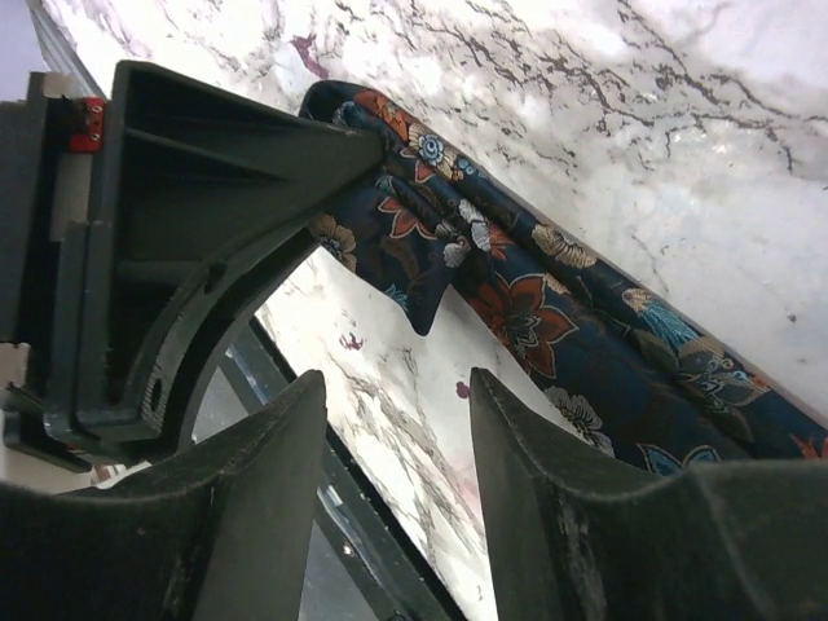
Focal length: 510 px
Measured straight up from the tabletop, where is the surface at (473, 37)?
0.0 centimetres
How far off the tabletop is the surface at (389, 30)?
0.0 centimetres
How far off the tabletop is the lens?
11.6 centimetres
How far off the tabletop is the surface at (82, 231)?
10.3 centimetres
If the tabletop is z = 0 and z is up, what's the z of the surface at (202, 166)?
6.7 centimetres
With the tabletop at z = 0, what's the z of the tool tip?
4.4 centimetres
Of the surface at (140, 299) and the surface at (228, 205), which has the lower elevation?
The surface at (228, 205)
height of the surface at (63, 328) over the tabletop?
11.4 centimetres
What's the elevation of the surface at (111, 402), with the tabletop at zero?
11.2 centimetres
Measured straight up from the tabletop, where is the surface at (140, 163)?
8.2 centimetres
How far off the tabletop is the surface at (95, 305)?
10.7 centimetres
